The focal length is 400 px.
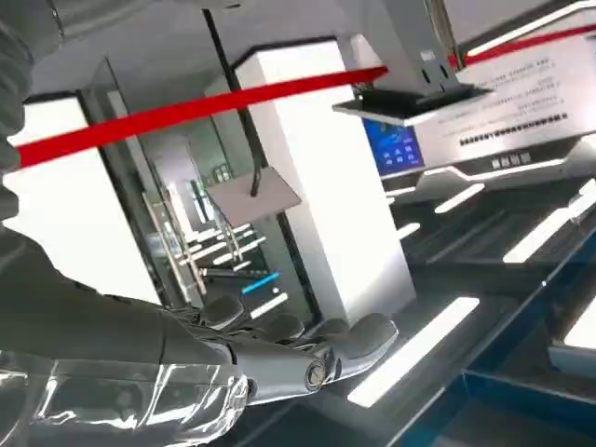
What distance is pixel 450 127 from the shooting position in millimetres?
6647

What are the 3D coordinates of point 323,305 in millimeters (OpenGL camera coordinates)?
(231, -755, -3691)

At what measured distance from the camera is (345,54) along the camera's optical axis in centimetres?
360.1

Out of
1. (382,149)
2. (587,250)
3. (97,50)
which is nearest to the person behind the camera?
(97,50)

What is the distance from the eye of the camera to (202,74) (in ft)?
11.05

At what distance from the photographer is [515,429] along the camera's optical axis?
2.08 metres

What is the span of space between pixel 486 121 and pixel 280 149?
14.003ft

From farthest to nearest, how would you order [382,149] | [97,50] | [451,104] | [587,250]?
[382,149] > [587,250] > [97,50] > [451,104]

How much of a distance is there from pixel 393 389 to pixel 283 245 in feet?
5.29

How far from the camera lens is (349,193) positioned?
3.52 meters

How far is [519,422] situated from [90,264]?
277.1 centimetres

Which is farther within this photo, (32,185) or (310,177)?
(310,177)

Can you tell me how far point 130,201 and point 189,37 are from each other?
1234 millimetres

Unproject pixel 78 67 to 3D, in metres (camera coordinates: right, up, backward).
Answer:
(-1.401, 0.997, -2.531)

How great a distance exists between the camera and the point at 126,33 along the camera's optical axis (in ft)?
7.64

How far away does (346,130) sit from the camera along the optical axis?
353.3 centimetres

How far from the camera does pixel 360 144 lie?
3.59 m

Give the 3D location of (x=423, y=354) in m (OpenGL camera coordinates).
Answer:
(0.880, -0.923, -2.841)

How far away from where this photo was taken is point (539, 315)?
2776 millimetres

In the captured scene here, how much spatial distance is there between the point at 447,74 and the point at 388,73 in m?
0.19

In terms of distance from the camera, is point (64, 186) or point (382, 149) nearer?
point (64, 186)

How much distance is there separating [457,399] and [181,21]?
2.74 meters

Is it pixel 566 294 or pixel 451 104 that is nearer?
pixel 451 104
